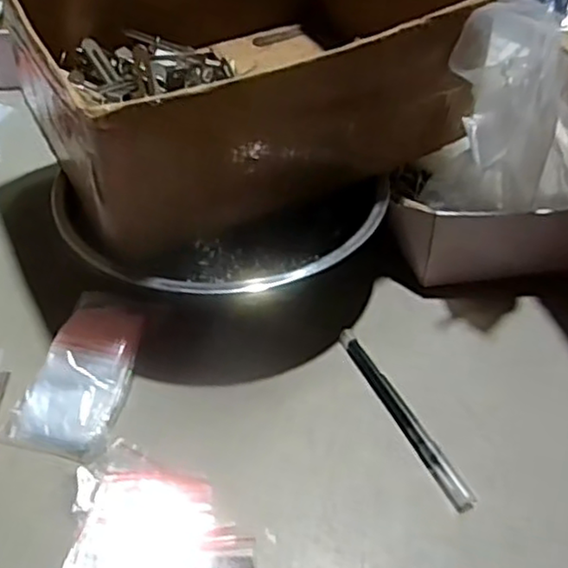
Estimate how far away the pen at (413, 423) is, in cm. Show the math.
Opposite edges: (343, 333), (469, 509)
Real size parallel to the image plane ≈ 14.0 cm
Size in pixels = √((469 - 343)² + (509 - 333)²) = 216 px
Focal length ≈ 670 px
Depth = focal length × real size / size in pixels = 670 × 14.0 / 216 = 43.4 cm
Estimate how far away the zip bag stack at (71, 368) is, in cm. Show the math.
Opposite edges: (116, 300), (47, 453)
Real size parallel to the image plane ≈ 11.4 cm
Size in pixels = √((116 - 47)² + (453 - 300)²) = 168 px
Depth = focal length × real size / size in pixels = 670 × 11.4 / 168 = 45.5 cm
